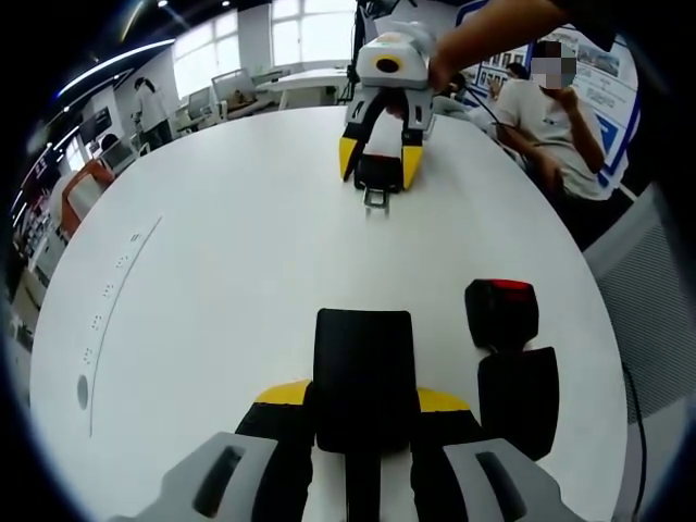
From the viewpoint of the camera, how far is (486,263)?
0.587ft

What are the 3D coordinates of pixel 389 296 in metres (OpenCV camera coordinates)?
(0.022, 0.010, 0.157)

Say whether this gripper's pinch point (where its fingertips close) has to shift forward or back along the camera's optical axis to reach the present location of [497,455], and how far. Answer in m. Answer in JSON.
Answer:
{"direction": "back", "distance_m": 0.070}

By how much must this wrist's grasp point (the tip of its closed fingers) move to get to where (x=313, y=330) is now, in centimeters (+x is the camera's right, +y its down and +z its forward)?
(-3.1, -2.8, 2.5)

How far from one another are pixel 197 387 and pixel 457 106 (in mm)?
2286

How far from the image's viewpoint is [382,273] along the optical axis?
0.551 ft

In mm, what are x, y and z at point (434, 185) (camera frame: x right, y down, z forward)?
(90, -113, 246)

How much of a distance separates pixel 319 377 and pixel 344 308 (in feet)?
0.195

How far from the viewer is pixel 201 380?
0.373 feet

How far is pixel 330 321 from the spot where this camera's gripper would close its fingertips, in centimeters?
4.2

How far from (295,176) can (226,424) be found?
252 millimetres

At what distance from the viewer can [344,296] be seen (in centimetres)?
15.5

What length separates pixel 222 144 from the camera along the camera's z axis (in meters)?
0.339

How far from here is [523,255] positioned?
7.46 inches

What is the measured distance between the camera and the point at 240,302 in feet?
0.487

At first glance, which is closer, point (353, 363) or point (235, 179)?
point (353, 363)

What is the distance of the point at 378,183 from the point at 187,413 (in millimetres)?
256

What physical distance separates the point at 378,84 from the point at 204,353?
31.3 centimetres

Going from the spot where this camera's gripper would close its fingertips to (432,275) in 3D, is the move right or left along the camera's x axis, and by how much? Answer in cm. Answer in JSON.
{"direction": "right", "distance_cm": 5.3}

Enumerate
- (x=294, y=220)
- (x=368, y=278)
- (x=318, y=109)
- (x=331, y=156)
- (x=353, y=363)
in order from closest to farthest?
(x=353, y=363), (x=368, y=278), (x=294, y=220), (x=331, y=156), (x=318, y=109)

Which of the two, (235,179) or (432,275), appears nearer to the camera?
(432,275)

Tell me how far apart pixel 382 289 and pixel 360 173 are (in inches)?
5.25

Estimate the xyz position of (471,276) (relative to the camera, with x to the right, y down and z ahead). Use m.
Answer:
(0.091, -0.004, 0.170)

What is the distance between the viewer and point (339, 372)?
9.9 centimetres

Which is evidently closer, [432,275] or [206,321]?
[206,321]

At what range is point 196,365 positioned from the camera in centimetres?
11.9

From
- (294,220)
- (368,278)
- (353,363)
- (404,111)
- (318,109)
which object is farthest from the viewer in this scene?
(318,109)
